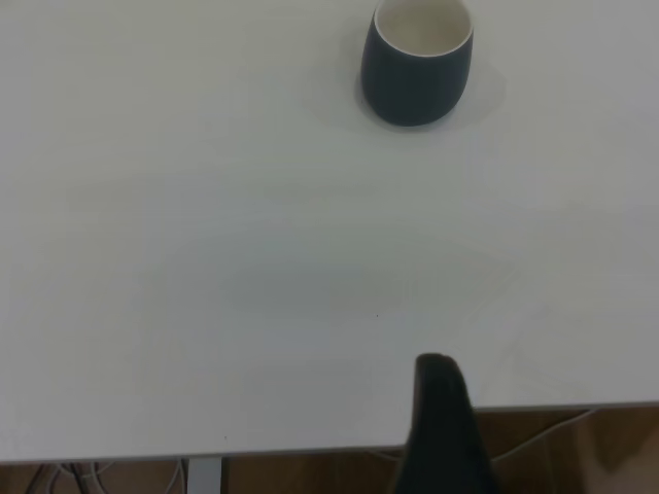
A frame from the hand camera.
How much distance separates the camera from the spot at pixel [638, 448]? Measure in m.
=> The spot at pixel [638, 448] sits about 1.367 meters away.
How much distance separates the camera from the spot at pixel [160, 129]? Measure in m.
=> The spot at pixel [160, 129] sits about 0.581 meters away.
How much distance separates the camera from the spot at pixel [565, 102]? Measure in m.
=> The spot at pixel [565, 102] sits about 0.598 meters away.
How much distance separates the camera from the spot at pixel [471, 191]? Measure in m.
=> The spot at pixel [471, 191] sits about 0.553 meters away.
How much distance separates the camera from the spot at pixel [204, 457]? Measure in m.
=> The spot at pixel [204, 457] sits about 0.454 meters away.
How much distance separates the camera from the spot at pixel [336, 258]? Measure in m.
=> The spot at pixel [336, 258] sits about 0.523 meters away.
